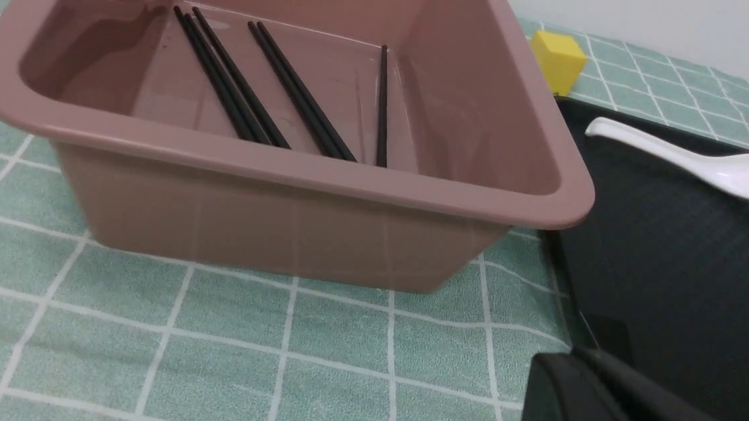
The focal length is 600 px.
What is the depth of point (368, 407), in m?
0.246
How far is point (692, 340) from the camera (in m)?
0.321
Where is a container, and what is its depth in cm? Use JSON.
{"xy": [306, 174], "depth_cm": 20.0}
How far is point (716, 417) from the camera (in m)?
0.285
